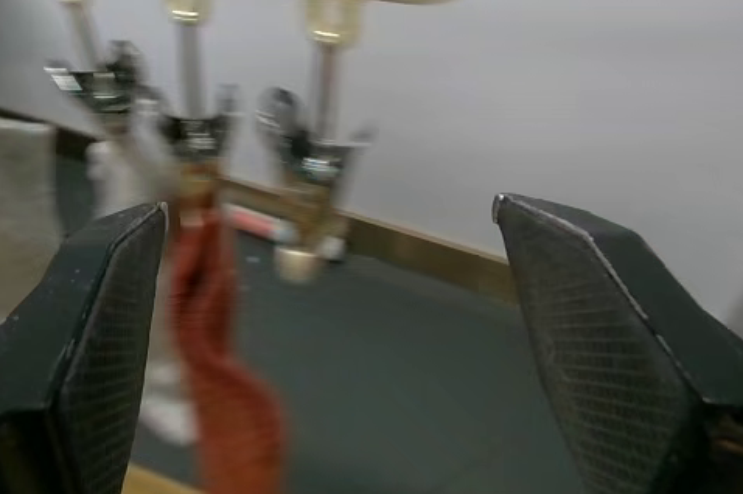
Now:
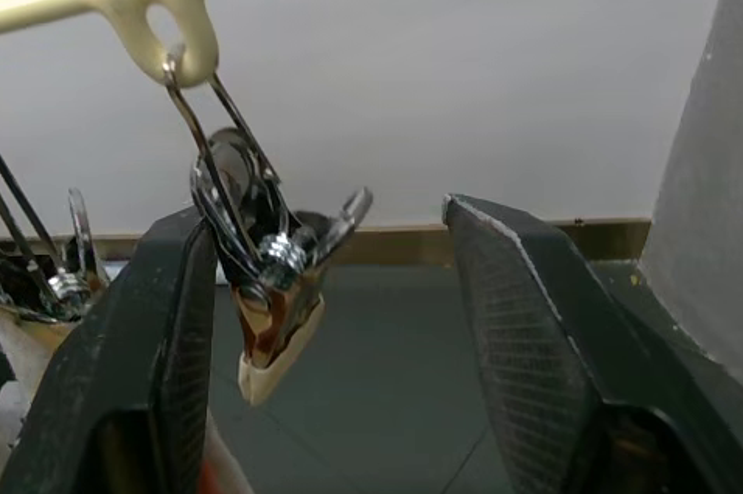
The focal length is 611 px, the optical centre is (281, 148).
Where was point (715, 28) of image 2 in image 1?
out of view
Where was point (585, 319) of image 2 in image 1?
on the gripper
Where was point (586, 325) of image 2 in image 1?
on the gripper
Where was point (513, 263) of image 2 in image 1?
on the gripper
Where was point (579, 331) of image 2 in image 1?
on the gripper
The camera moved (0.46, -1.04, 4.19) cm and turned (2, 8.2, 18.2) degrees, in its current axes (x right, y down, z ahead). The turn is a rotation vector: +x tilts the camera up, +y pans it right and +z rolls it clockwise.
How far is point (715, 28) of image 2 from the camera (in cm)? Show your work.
Match in image 1: out of view, so can't triangulate
Depth ~ 73.9 cm
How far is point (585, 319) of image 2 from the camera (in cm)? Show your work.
Match in image 1: it moves with the camera, so can't triangulate
Depth ~ 6.7 cm
